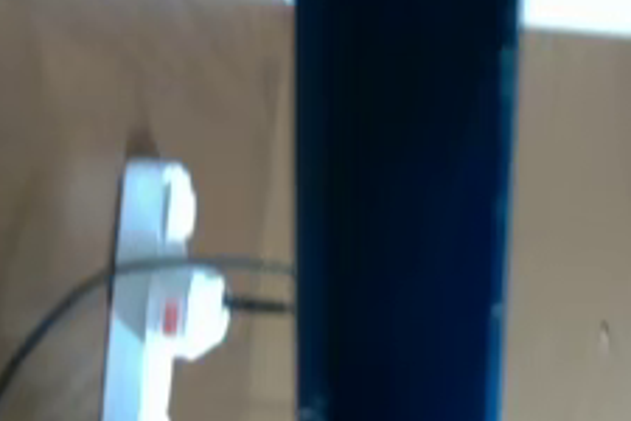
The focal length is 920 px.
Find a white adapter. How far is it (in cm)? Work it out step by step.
Position in the image: (169, 307)
Opposite edges: (106, 334), (216, 342)
Size in the image = sqrt((216 - 106)^2 + (342 - 334)^2) = 110 px
Actual size: about 6.2 cm
Depth = focal length * actual size / size in the image = 920 * 6.2 / 110 = 51.9 cm
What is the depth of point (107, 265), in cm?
51.4
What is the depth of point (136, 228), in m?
0.516
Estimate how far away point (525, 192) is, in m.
0.898
